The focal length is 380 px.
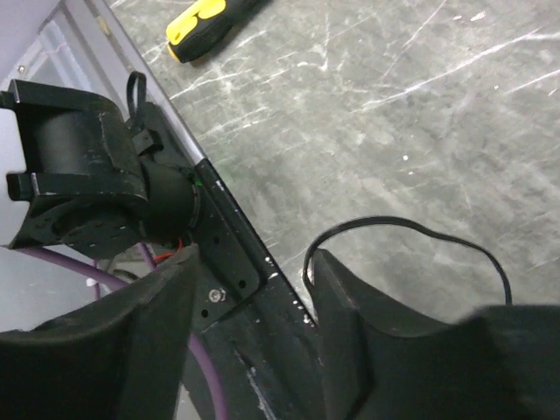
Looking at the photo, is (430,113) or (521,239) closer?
(521,239)

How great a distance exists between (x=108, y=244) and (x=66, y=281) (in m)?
0.183

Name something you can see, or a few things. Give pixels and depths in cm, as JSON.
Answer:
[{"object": "black base rail", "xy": [243, 237], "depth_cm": 29.5}]

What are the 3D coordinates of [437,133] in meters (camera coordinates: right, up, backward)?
(0.103, 0.050, -0.249)

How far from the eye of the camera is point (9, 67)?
1.434 feet

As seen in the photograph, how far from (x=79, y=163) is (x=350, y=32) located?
8.24 inches

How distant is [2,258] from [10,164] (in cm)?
32.4

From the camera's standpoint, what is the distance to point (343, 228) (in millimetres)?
267

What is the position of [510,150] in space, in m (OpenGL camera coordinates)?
(0.140, 0.036, -0.232)

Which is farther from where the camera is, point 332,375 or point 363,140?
point 363,140

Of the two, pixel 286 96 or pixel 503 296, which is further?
pixel 286 96

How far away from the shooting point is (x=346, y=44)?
0.923ft

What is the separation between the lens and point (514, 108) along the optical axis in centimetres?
23.3

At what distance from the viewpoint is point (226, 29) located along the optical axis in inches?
12.36

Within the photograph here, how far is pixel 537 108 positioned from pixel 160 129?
0.922 feet

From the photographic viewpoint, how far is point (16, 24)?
1.326ft

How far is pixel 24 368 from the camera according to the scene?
0.154ft

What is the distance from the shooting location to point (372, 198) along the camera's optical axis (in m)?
0.262
